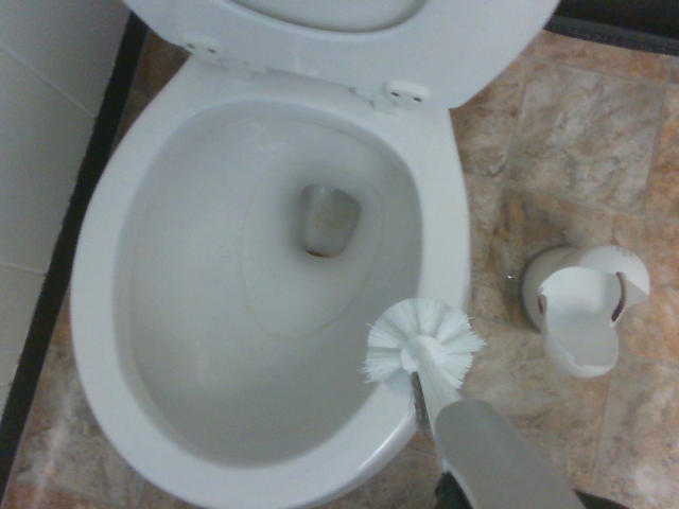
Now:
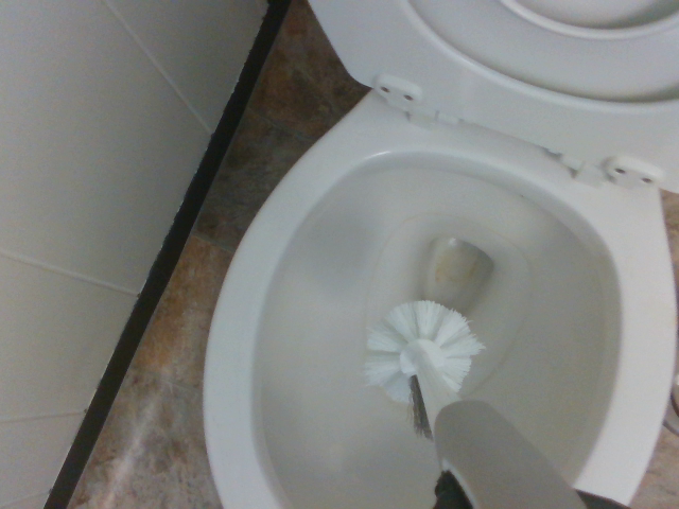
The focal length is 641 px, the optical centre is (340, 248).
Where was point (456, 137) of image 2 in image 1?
[272, 84]
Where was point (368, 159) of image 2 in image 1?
[197, 114]
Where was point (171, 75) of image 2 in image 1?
[34, 64]
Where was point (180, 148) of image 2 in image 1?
[62, 133]
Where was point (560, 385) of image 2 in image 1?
[394, 293]
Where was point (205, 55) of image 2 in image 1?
[70, 42]
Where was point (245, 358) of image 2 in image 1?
[103, 303]
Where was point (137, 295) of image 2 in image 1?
[44, 275]
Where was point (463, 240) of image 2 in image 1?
[331, 187]
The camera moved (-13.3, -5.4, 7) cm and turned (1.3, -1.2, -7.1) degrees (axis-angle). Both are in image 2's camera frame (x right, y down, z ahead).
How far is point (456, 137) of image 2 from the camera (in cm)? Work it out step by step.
Match in image 1: (272, 84)
Lens distortion: small
Without the rotation = (272, 84) rotated by (-1.3, 1.2, 7.1) degrees = (306, 93)
Shift in x = 306 - 456 = -150 px
Pixels from centre = 306 - 340 = -34 px
Depth = (focal length * move right - pixels from centre * move ahead) / shift = (641 * (-13.3) - (-34) * 7) / (-150) = (-8525.3 - (-238)) / (-150) = -8287.3 / (-150) = 55.2 cm
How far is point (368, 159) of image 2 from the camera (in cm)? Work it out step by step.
Match in image 1: (197, 114)
Lens distortion: small
Without the rotation = (197, 114) rotated by (-1.3, 1.2, 7.1) degrees = (228, 114)
Shift in x = 228 - 368 = -140 px
Pixels from centre = 228 - 340 = -112 px
Depth = (focal length * move right - pixels from centre * move ahead) / shift = (641 * (-13.3) - (-112) * 7) / (-140) = (-8525.3 - (-784)) / (-140) = -7741.3 / (-140) = 55.3 cm
